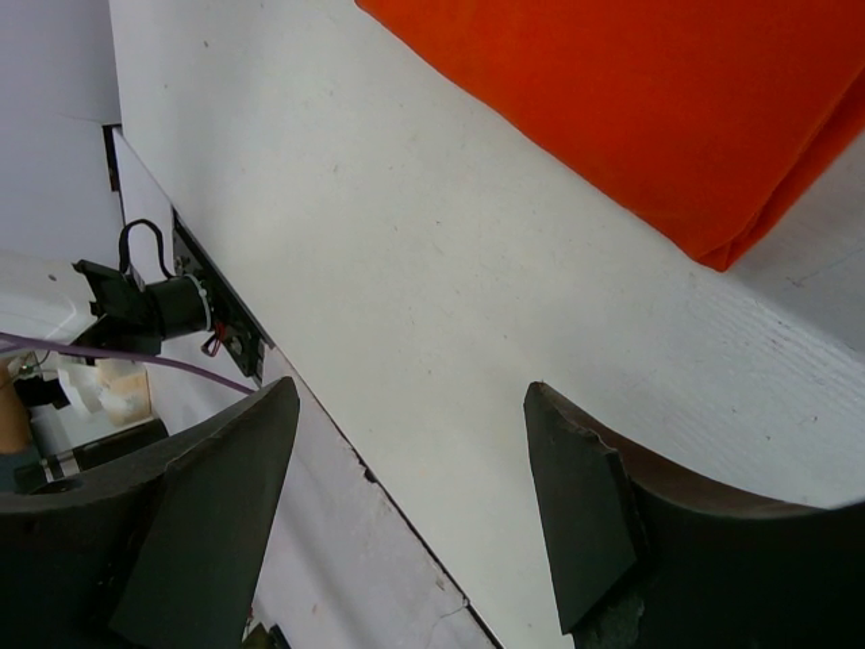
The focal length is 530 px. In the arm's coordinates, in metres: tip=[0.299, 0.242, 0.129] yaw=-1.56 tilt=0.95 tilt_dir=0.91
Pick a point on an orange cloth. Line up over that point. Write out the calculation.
Orange cloth: pixel (700, 111)
Spot straight below the gripper: (615, 310)
Offset right in the image ≈ 0.029 m
Offset up in the image ≈ 0.075 m
Image right, in the arm's axes = (cos(yaw), sin(yaw)) = (cos(-1.56), sin(-1.56)) = (0.011, -1.000)
Image up, in the arm's axes = (-sin(yaw), cos(yaw)) = (1.000, 0.011)
Move = offset right * image right + offset up * image up = 0.029 * (0.011, -1.000) + 0.075 * (1.000, 0.011) = (0.075, -0.028) m
New position = tip + move = (0.299, 0.242) + (0.075, -0.028) = (0.374, 0.214) m
Length of the move = sqrt(0.075^2 + (-0.028)^2) = 0.080 m
Lined up already (within 0.02 m)? 0.080 >= 0.02, so no
